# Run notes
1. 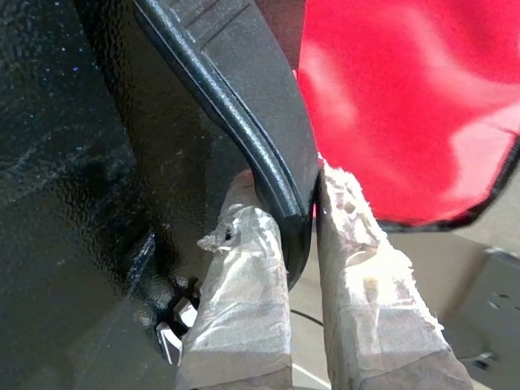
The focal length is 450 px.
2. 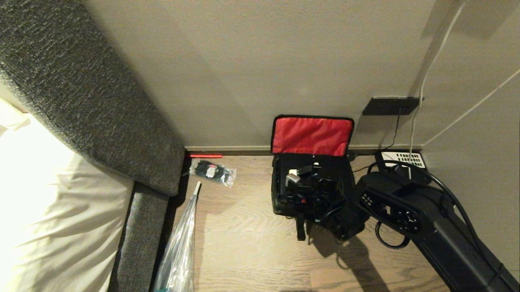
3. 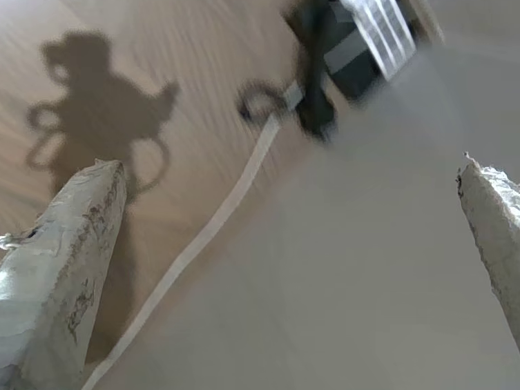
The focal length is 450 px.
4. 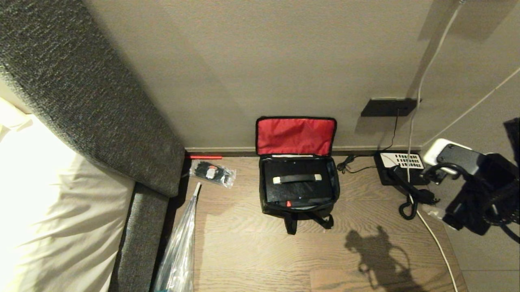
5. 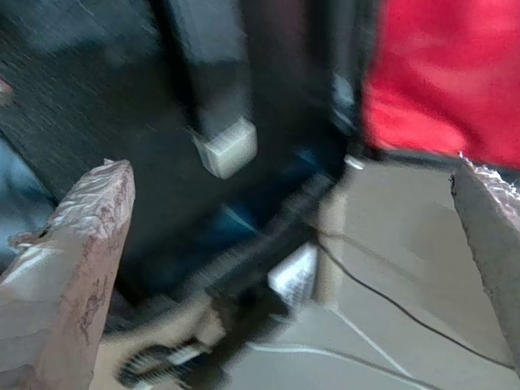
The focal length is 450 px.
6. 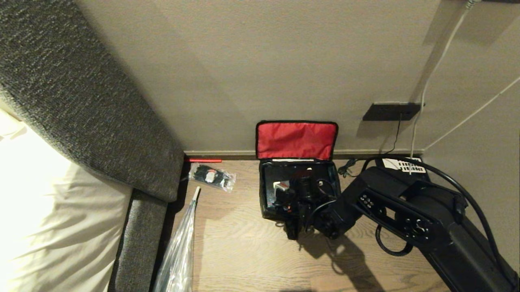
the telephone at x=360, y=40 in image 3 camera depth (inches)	27
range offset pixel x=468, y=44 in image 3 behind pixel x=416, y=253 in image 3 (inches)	5
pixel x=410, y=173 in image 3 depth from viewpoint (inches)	25
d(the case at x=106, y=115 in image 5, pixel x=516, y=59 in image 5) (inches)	8
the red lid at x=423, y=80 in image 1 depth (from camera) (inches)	9
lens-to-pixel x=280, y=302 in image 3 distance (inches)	27
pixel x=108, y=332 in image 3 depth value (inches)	33
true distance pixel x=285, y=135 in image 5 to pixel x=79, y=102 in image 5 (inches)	5
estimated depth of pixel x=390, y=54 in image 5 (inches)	10
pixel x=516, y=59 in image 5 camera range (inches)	9
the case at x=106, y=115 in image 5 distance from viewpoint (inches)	7
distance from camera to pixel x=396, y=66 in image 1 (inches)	9
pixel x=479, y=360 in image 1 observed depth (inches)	16
